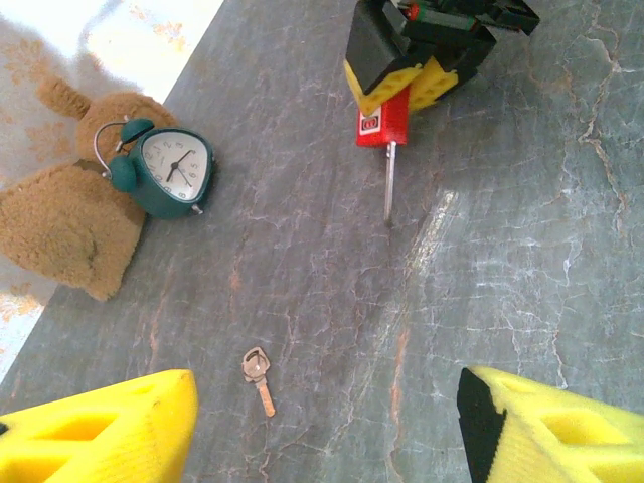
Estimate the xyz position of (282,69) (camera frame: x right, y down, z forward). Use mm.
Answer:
(-39, -193, 441)

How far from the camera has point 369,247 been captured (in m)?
0.284

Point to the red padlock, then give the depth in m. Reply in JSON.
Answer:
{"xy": [382, 120], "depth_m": 0.274}

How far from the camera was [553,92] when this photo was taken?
0.248 meters

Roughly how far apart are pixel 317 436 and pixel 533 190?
0.201m

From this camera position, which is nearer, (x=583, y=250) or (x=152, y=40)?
(x=583, y=250)

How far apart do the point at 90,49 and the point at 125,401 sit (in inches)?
23.26

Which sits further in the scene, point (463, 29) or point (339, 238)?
point (339, 238)

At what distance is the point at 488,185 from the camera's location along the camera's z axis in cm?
25.0

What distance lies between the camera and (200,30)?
0.611 meters

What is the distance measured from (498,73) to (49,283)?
0.608m

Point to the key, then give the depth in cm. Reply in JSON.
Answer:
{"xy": [257, 367], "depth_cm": 29.8}

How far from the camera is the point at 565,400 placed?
0.236 feet

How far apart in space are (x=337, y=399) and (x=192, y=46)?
577 millimetres

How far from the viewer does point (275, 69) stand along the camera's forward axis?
0.450 meters

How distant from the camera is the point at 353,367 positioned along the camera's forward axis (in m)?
0.255

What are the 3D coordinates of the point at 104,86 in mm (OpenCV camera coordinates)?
(-294, -216, 541)

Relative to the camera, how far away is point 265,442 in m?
0.272

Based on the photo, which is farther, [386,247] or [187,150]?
[187,150]
